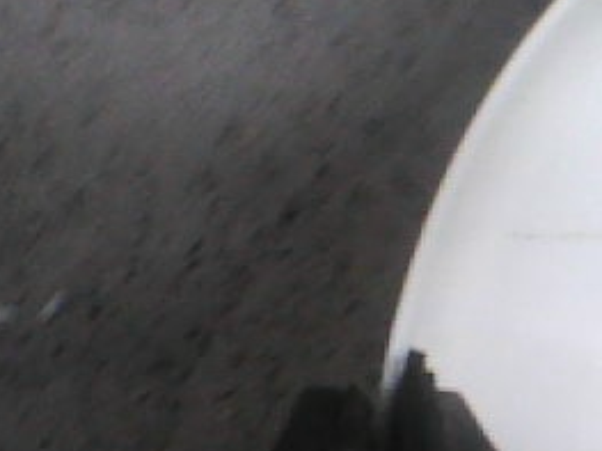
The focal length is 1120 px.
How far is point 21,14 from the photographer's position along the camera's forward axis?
0.204m

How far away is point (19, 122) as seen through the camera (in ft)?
0.653

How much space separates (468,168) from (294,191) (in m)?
0.052

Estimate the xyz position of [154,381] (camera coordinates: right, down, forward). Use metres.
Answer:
(-0.025, 0.026, 0.193)

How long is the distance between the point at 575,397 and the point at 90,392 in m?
0.080

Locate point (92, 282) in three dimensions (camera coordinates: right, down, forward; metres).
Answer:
(-0.035, 0.010, 0.195)

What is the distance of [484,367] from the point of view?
160 mm

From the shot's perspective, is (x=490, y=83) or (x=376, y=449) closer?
(x=376, y=449)

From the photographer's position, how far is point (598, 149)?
0.167m

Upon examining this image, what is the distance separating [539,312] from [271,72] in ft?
0.251

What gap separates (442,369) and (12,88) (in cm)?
9.3

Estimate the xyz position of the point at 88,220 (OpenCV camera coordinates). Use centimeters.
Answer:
(-3.7, -0.1, 19.7)

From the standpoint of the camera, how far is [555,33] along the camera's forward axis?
166 mm

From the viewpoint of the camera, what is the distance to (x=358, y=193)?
0.692 feet

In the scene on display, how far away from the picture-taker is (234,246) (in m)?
0.202

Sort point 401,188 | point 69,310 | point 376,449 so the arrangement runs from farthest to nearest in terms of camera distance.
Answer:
point 401,188, point 69,310, point 376,449

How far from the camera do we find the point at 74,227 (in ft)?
0.645

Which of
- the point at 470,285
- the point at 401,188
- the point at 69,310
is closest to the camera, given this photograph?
the point at 470,285

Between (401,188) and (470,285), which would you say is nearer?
(470,285)

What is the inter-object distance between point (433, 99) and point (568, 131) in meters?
0.056

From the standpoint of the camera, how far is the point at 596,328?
0.165 meters

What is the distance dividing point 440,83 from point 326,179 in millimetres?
32

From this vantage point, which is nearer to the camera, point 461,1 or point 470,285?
point 470,285
